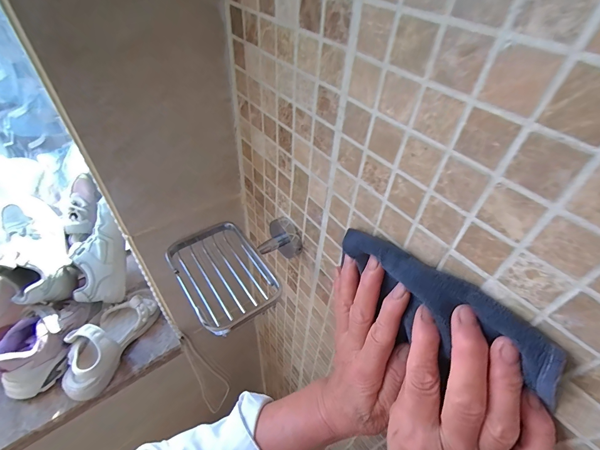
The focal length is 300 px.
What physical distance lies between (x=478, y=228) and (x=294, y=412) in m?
0.261

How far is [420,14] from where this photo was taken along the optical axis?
151mm

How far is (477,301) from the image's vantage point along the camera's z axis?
17.9 cm

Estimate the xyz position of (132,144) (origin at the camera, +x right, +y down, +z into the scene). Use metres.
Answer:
(-0.179, -0.086, 0.323)

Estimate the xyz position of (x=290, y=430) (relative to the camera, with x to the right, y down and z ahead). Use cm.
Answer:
(-0.9, 20.6, 30.3)

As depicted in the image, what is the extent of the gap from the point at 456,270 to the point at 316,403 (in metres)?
0.205

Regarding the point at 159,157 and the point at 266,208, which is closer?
the point at 159,157

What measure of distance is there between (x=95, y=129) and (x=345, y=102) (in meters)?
0.248

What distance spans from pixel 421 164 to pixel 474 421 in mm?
154

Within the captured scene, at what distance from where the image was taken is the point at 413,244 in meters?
0.217

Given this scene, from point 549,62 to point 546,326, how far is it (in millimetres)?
131

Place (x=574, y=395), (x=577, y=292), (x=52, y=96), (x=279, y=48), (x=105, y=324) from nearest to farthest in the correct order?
(x=577, y=292), (x=574, y=395), (x=279, y=48), (x=52, y=96), (x=105, y=324)

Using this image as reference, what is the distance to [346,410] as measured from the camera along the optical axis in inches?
10.88

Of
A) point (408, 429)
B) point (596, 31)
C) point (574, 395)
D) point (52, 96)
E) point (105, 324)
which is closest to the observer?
point (596, 31)

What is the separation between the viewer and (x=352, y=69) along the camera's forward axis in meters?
0.200

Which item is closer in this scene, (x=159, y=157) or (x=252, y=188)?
(x=159, y=157)

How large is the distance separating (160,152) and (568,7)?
0.358 metres

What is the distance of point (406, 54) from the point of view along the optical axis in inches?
6.49

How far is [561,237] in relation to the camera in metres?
0.140

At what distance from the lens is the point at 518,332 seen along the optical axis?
6.40 inches

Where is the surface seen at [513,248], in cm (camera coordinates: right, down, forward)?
(11.3, 1.2, 16.0)

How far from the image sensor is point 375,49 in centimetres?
17.9

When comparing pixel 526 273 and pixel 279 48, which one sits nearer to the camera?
pixel 526 273
